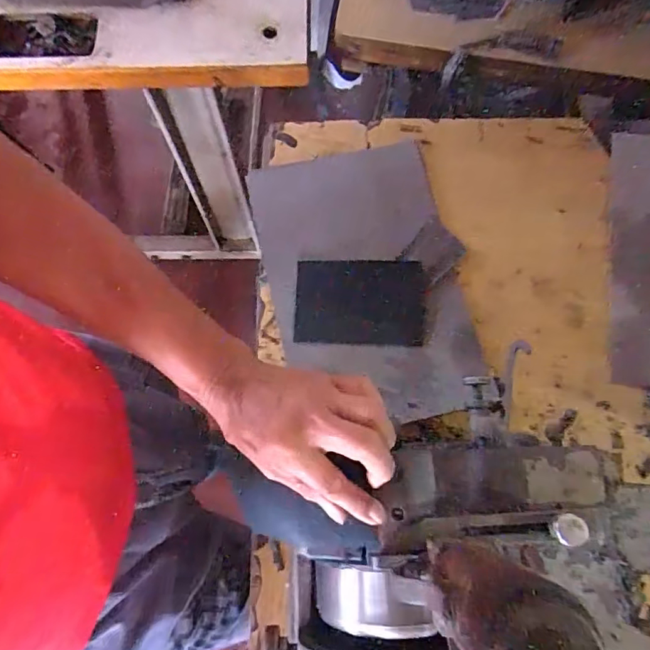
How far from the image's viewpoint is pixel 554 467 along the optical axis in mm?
345

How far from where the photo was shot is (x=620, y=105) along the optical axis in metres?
0.712

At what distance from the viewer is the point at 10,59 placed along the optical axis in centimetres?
66.1

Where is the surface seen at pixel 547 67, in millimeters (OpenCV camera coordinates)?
(305, -353, 679)

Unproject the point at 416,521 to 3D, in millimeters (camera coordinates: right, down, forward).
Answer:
(63, 134, 339)

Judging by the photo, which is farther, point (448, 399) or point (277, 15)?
point (277, 15)

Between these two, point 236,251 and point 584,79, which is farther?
point 236,251

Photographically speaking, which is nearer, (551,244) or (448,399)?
(448,399)

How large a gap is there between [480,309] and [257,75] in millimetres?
426

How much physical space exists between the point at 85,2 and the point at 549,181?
0.676 metres

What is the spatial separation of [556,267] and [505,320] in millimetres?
88

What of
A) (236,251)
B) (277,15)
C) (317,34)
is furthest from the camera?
(236,251)

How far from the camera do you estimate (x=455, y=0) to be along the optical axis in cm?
70.7

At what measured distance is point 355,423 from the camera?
311 millimetres

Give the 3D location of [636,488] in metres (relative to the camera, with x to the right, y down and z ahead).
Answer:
(0.220, 0.115, 0.350)

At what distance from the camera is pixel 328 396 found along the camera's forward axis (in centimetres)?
32.6

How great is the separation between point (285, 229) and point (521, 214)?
0.272 m

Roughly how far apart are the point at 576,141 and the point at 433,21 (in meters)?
0.287

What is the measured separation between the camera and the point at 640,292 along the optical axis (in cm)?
53.6

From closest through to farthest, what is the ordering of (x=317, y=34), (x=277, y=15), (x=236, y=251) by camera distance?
(x=277, y=15) < (x=317, y=34) < (x=236, y=251)

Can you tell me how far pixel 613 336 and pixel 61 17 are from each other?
809mm

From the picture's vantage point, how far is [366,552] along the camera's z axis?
333mm

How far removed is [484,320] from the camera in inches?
20.92
